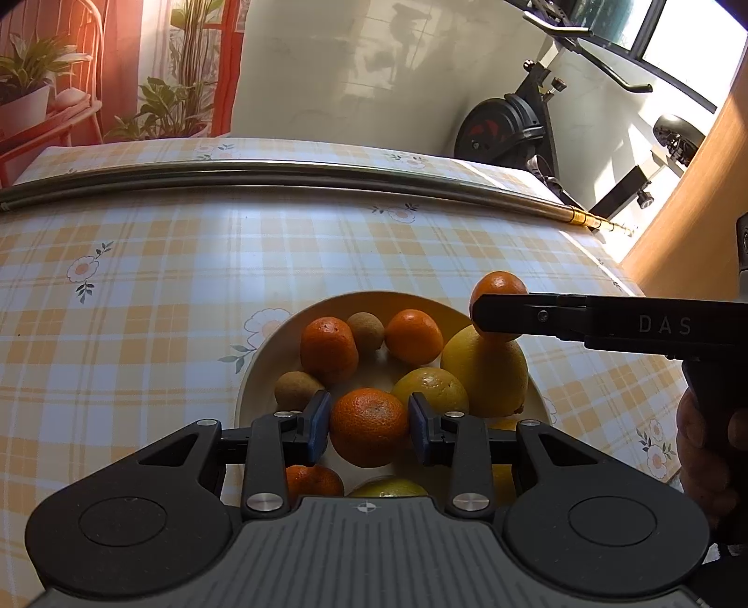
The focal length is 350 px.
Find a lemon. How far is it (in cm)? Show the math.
Location: (442, 389)
Opposite edges: (396, 382), (467, 396)
Apparent size = √((467 − 396)² + (396 − 382)²) = 72 px
Real size ≈ 4.0 cm
Depth = focal length × real size / apparent size = 350 × 4.0 / 72 = 19.4 cm
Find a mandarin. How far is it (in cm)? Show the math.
Location: (328, 347)
Opposite edges: (316, 319), (337, 382)
Apparent size = √((337 − 316)² + (382 − 319)²) = 66 px
Real size ≈ 3.8 cm
Depth = focal length × real size / apparent size = 350 × 3.8 / 66 = 20.2 cm
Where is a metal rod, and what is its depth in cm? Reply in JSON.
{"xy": [185, 174], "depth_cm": 29.5}
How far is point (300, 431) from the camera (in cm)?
10.3
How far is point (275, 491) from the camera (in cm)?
6.4
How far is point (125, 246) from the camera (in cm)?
24.1
